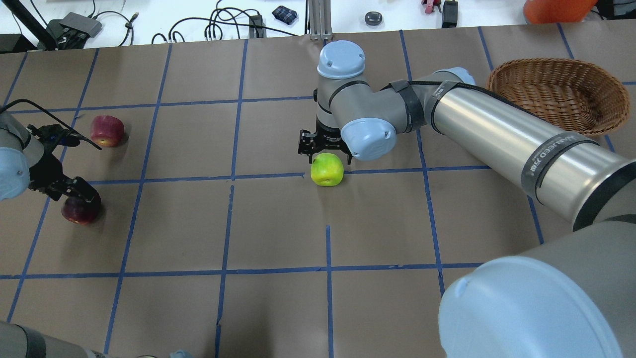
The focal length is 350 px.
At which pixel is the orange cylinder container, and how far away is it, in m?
(535, 12), 1.108 m
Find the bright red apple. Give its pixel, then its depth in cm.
(107, 131), 90.3 cm
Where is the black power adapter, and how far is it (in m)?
(450, 8), 1.176 m
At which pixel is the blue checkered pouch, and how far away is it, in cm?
(288, 16), 120.8 cm
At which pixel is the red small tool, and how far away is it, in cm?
(429, 5), 120.4 cm
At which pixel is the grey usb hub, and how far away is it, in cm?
(72, 32), 122.3 cm
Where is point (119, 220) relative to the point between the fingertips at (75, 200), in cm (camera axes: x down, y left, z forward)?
5.3, -7.3, 5.3
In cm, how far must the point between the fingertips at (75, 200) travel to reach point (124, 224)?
11.8
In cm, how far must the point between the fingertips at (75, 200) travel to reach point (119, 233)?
12.1
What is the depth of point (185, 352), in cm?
55.6
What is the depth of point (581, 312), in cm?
18.8
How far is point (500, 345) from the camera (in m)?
0.197
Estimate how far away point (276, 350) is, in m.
0.721
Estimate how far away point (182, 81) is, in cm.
103.8
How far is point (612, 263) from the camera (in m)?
0.205
